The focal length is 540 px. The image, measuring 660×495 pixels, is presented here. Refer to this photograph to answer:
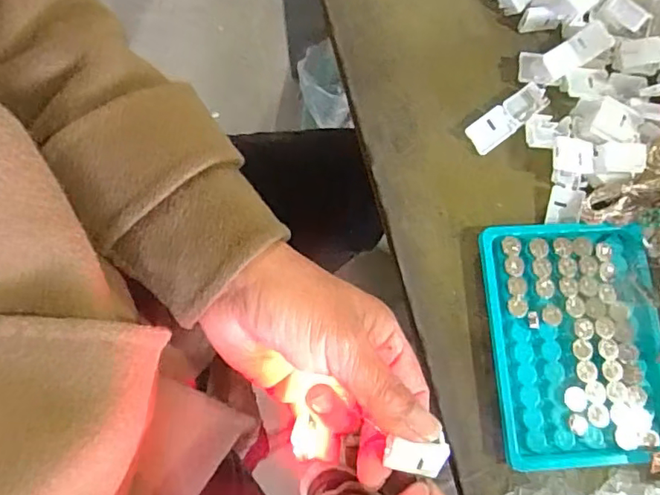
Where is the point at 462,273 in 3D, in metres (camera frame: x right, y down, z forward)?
(0.077, 0.015, 0.313)

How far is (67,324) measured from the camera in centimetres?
19.4

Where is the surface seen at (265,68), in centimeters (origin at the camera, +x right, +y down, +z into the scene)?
(-13.3, -37.1, 110.8)

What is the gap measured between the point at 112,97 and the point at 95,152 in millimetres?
31

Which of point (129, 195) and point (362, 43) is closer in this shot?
point (129, 195)

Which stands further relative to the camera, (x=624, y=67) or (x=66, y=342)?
(x=624, y=67)

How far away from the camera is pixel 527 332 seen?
29.4cm

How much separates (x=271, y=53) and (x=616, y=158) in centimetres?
91.3

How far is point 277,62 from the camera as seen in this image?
1092 millimetres

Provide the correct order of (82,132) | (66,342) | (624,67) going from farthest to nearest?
(624,67)
(82,132)
(66,342)

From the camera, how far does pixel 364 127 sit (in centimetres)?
32.7

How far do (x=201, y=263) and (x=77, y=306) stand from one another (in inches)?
2.23

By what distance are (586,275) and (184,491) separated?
276 millimetres

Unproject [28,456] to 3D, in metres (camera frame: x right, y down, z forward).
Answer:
(-0.095, 0.066, 0.176)

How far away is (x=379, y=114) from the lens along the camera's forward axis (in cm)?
33.0

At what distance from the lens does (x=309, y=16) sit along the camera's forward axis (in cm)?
84.2

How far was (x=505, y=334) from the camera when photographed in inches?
11.74

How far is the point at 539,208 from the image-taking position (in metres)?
0.321

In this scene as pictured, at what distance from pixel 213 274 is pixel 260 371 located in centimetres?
6.3

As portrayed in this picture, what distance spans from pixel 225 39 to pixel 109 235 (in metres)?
0.969

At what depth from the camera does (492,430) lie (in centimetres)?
29.4

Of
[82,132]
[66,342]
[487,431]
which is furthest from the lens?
[487,431]

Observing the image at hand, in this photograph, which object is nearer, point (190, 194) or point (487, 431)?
point (190, 194)
